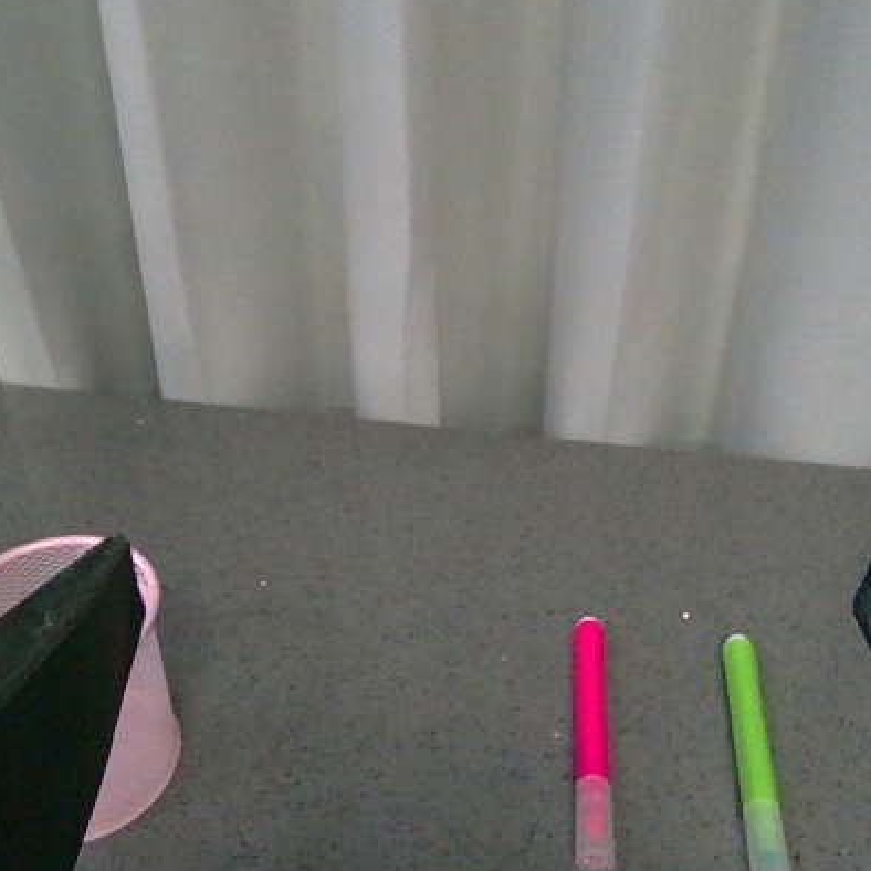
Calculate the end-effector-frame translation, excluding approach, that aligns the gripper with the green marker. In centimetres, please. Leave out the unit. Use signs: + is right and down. [14.1, 27.7]
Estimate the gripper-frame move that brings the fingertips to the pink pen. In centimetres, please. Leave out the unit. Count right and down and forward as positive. [8.1, 28.1, 24.6]
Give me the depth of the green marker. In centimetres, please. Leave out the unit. 36.6
